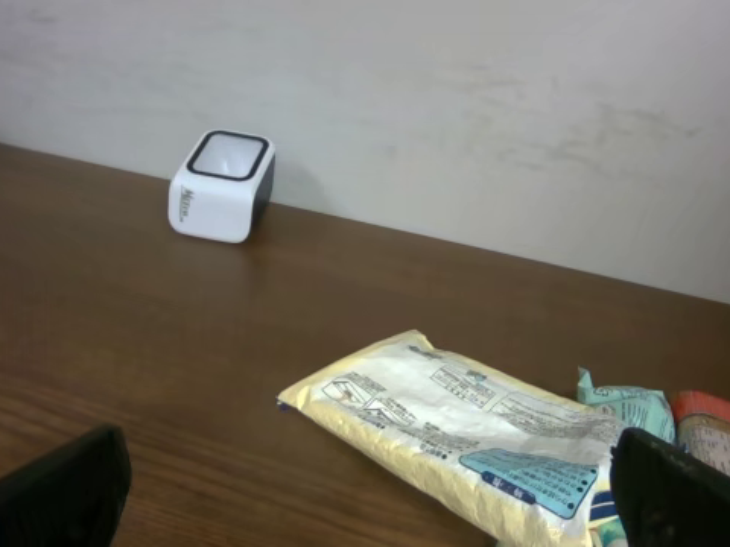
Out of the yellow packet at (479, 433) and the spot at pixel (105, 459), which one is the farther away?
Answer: the yellow packet at (479, 433)
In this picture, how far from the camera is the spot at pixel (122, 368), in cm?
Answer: 35 cm
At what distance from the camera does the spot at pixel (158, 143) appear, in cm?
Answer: 65 cm
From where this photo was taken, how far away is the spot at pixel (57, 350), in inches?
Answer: 14 in
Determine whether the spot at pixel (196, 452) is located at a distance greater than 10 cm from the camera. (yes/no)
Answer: yes
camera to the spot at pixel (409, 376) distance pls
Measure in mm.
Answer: 339 mm
